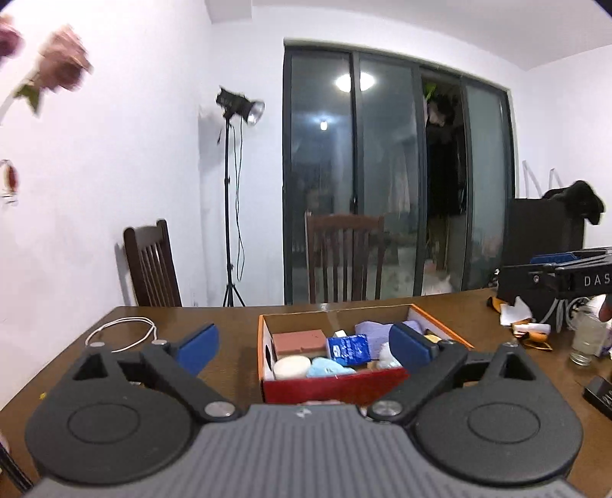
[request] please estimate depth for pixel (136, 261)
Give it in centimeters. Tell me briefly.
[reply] Pixel (136, 261) sits 75.9 centimeters from the camera.
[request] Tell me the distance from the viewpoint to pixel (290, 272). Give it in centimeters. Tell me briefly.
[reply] Seen from the camera, pixel (290, 272) lies at a depth of 220.1 centimeters.
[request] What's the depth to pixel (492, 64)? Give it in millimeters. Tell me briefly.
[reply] The camera sees pixel (492, 64) at a depth of 1906 millimeters.
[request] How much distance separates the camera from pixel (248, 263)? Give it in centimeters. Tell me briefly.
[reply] Pixel (248, 263) sits 202.6 centimeters from the camera.
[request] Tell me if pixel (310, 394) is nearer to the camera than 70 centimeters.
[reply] Yes
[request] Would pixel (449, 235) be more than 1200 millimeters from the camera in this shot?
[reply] Yes
